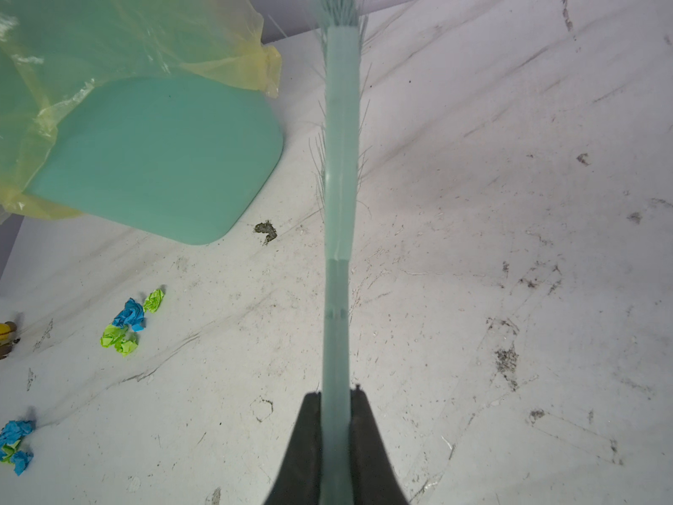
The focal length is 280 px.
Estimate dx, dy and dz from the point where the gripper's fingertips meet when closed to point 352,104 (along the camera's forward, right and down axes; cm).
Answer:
(-1.5, 0.7, -8.8)

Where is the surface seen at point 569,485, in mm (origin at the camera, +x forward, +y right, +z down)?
(192, 153, 143)

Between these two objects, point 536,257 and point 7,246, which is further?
point 7,246

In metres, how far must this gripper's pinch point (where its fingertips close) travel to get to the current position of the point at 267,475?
0.217

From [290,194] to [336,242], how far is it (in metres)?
0.243

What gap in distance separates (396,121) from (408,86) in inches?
1.67

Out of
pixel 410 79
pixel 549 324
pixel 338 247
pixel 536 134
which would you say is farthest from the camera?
pixel 410 79

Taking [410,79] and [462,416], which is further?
[410,79]

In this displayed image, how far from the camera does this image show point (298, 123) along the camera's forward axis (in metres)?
0.348

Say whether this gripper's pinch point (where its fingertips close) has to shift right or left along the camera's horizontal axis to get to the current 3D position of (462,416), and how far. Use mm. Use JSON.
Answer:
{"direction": "right", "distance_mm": 98}

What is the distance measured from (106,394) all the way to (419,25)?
55.0 cm

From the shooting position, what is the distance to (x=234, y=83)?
9.18 inches

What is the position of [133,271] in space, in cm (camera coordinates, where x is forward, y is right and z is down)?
(37.6, -27.2, 2.3)

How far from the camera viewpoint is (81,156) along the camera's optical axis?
0.184 metres

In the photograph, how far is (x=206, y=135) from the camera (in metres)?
0.239

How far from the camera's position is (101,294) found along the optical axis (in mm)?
386

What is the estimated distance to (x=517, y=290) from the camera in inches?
9.02

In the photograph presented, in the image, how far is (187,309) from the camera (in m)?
0.330

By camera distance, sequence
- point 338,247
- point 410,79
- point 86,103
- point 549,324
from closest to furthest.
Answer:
point 338,247 < point 86,103 < point 549,324 < point 410,79

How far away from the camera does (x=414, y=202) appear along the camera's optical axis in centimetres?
27.4

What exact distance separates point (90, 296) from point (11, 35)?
1.174 ft

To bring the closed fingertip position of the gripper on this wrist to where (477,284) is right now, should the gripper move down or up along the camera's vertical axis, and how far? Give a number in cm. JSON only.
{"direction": "up", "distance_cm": 2.3}

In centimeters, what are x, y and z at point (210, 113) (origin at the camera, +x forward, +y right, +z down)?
(23.0, -10.4, -10.8)

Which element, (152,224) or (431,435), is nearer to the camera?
(431,435)

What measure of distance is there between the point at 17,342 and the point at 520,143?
27.41 inches

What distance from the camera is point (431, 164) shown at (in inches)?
10.97

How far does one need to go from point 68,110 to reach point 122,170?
0.053 m
